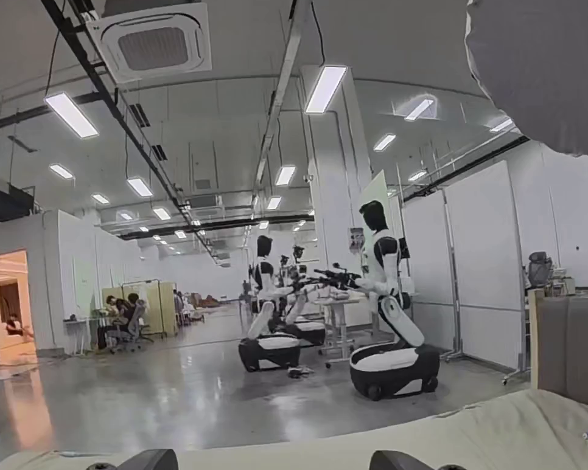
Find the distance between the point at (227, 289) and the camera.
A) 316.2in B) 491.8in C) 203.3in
A
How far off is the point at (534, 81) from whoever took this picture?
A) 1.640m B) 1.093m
B
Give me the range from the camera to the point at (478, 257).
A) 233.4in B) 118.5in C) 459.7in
B
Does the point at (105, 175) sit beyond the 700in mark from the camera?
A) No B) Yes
A
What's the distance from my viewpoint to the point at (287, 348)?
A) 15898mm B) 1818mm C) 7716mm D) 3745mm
D
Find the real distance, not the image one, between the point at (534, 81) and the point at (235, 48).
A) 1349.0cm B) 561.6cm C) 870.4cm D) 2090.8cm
B
